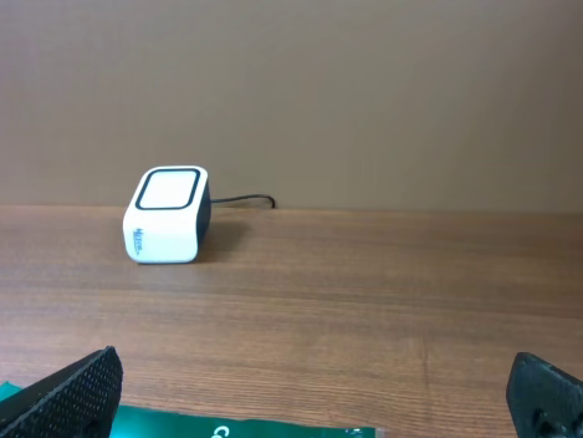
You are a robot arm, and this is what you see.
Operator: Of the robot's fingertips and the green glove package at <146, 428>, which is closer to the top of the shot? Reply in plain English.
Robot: The robot's fingertips are nearer the top of the shot than the green glove package at <146, 428>.
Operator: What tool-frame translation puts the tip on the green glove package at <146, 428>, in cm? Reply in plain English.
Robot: To get to the green glove package at <146, 428>: 11.8 cm to the left, 17.5 cm down and 12.2 cm forward.
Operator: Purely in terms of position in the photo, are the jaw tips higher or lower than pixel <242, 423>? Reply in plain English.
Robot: In the photo, the jaw tips appear higher than pixel <242, 423>.
